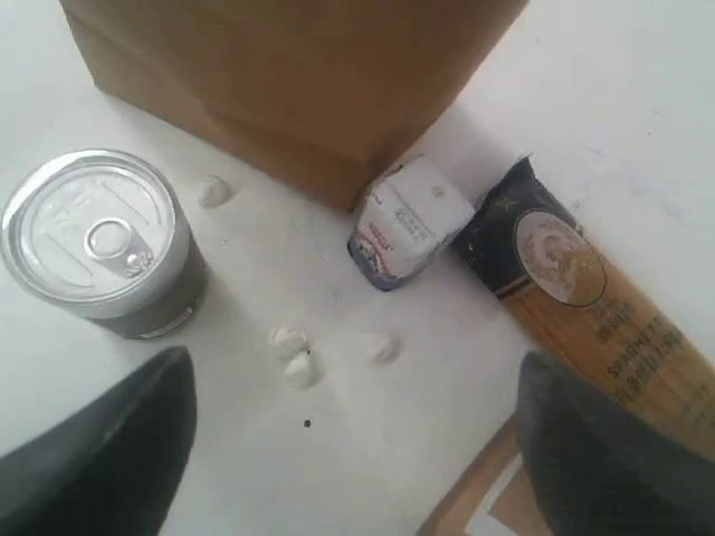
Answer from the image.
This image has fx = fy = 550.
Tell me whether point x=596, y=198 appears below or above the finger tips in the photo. In the photo, point x=596, y=198 is above the finger tips.
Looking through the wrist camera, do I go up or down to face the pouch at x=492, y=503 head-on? Needs to go down.
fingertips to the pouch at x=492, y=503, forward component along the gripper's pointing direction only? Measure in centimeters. Looks like 12.4 cm.
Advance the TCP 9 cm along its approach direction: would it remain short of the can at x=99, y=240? Yes
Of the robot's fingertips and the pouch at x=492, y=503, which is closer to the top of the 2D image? The robot's fingertips are closer to the top edge than the pouch at x=492, y=503.
